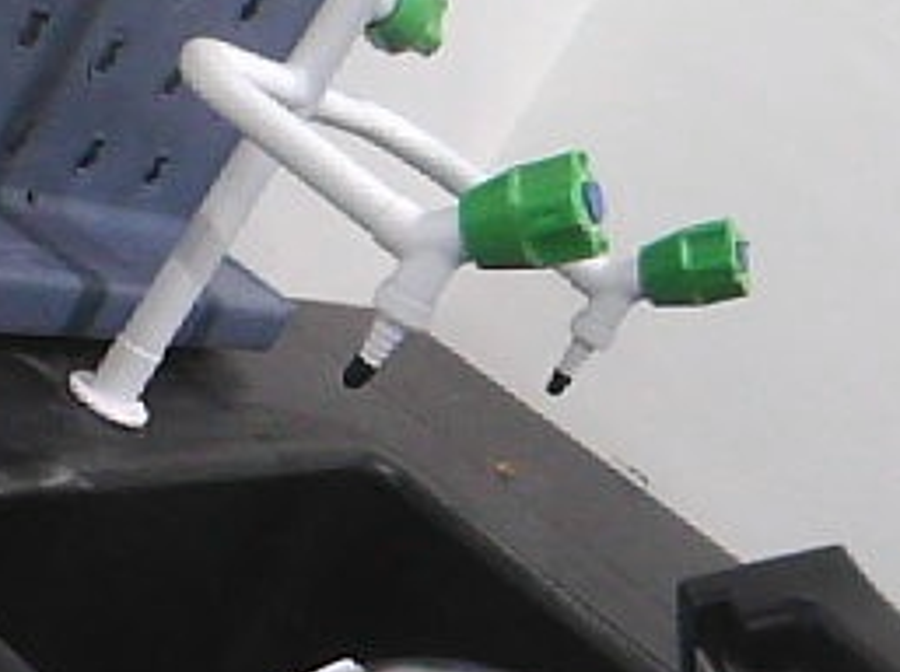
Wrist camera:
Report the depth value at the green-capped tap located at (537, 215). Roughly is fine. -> 65 cm.
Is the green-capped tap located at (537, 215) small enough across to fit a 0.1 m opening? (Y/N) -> Y.
